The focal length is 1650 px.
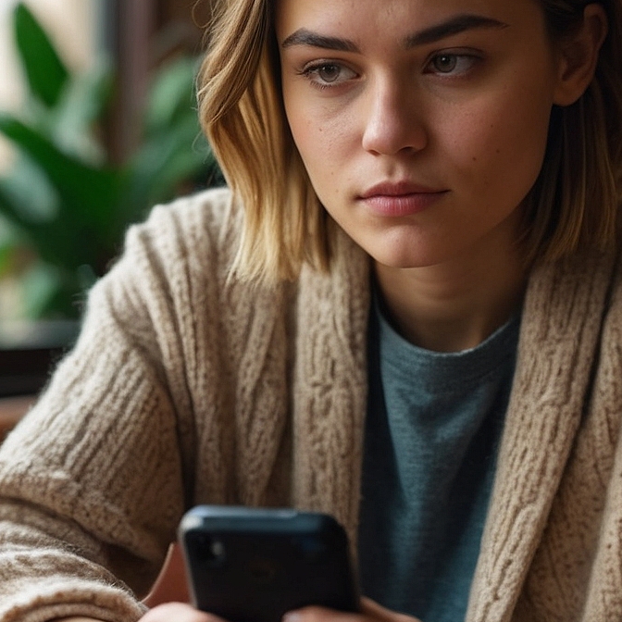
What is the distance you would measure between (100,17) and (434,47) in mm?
2661

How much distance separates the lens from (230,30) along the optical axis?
1414 millimetres

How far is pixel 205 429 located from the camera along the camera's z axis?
149 cm

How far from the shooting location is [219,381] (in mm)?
1505

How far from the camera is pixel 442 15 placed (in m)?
1.26

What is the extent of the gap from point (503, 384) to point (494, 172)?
0.83 ft

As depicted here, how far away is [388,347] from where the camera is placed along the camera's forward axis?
1516mm

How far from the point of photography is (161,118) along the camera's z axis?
10.6 ft

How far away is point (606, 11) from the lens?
146 centimetres

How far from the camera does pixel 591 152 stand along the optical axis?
1488 millimetres

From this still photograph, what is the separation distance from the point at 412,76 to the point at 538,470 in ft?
1.15

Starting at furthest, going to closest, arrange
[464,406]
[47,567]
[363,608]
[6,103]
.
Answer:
1. [6,103]
2. [464,406]
3. [47,567]
4. [363,608]

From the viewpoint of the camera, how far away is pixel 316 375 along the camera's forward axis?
4.92 ft

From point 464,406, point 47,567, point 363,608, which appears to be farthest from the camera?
point 464,406

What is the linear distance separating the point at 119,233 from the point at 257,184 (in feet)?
5.44

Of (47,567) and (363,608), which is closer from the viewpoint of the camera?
(363,608)

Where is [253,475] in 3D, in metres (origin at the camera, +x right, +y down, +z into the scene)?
(-0.05, 0.15, 1.50)

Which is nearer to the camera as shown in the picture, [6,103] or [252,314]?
[252,314]

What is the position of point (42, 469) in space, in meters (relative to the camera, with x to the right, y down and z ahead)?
(-0.21, 0.13, 1.34)

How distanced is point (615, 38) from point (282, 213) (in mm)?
341

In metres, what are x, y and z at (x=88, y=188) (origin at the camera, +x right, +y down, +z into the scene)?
(-0.40, -0.22, 3.05)

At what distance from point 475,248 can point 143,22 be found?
240 cm

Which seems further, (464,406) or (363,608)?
(464,406)
